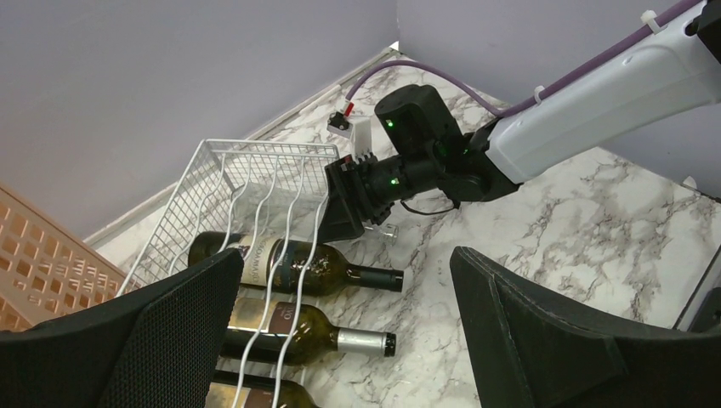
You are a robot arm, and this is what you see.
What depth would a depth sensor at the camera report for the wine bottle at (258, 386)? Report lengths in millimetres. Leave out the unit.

392

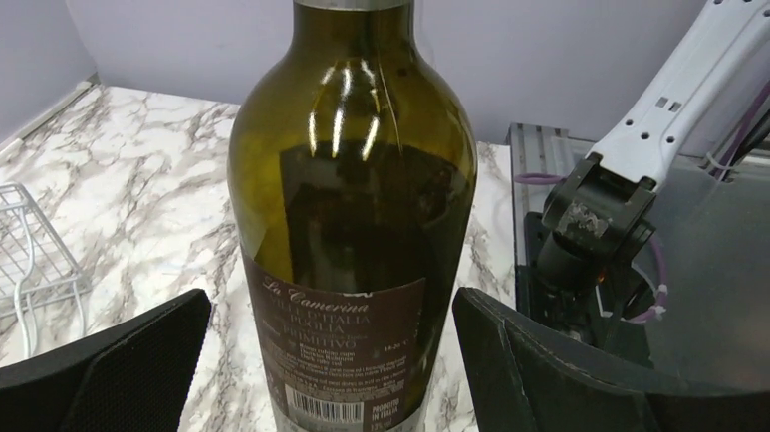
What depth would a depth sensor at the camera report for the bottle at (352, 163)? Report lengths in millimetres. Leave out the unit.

98

